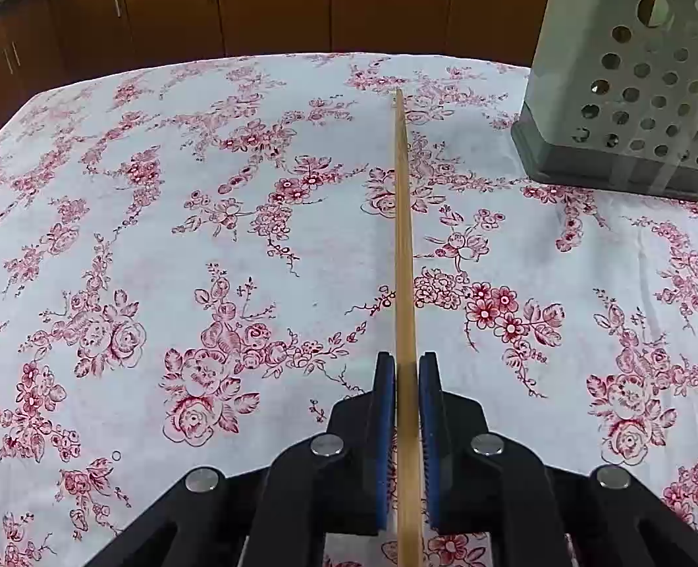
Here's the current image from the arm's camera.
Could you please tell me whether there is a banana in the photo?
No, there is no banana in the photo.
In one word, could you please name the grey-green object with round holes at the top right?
Basket
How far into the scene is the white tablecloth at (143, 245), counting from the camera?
Around 16.8 cm.
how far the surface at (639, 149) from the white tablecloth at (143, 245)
Around 24.9 cm.
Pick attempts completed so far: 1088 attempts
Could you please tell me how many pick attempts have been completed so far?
So far, 1088 pick attempts have been completed.
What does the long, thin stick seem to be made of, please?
It seems to be made of wood.
